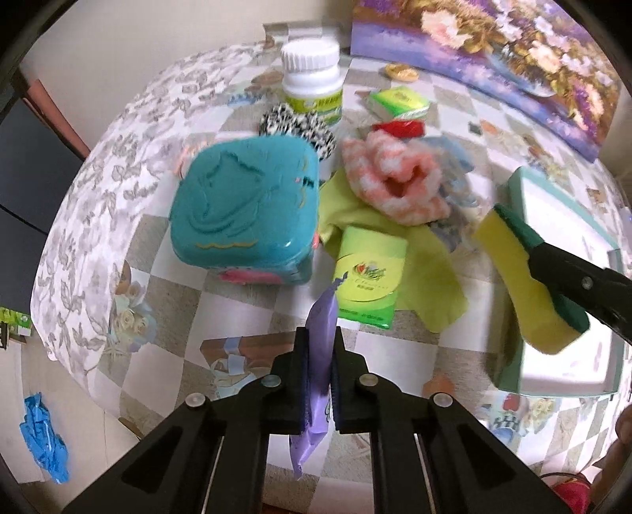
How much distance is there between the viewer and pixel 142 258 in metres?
0.204

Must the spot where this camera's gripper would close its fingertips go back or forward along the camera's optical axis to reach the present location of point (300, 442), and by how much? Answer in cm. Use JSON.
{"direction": "back", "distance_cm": 3.1}

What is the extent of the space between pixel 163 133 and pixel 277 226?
31.2 centimetres

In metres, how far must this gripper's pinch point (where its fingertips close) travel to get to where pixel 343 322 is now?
0.051

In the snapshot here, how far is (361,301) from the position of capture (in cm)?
15.5

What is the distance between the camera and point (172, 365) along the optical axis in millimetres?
173

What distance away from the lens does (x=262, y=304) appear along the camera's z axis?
0.603 ft

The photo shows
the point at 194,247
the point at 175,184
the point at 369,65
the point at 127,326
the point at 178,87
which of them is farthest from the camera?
the point at 178,87

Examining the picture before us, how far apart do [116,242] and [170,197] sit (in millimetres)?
90

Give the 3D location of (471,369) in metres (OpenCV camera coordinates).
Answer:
(0.129, 0.080, 0.158)

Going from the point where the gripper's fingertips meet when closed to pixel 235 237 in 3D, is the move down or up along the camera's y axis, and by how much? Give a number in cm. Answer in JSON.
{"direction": "up", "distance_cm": 5.1}

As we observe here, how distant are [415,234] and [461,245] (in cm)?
4.9

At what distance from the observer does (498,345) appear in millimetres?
160

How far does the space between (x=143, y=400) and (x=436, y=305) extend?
0.908ft

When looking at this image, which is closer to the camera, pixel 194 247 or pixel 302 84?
pixel 194 247

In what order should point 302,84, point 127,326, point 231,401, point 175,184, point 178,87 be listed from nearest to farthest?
point 231,401 → point 302,84 → point 127,326 → point 175,184 → point 178,87

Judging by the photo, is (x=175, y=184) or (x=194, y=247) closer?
(x=194, y=247)

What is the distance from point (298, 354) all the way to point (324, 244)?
11.3 centimetres

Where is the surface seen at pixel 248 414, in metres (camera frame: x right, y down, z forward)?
(-0.020, 0.043, 0.062)

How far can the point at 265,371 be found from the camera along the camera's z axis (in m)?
0.169

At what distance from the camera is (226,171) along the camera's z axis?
0.381 feet

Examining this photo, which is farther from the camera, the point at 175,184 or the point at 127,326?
the point at 175,184

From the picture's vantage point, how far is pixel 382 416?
0.198 ft

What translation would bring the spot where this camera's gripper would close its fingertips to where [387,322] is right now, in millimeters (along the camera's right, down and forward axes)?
(48, -2, 22)

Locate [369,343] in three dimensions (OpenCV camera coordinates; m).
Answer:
(0.040, 0.053, 0.171)

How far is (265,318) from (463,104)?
384mm

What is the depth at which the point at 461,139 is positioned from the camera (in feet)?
0.729
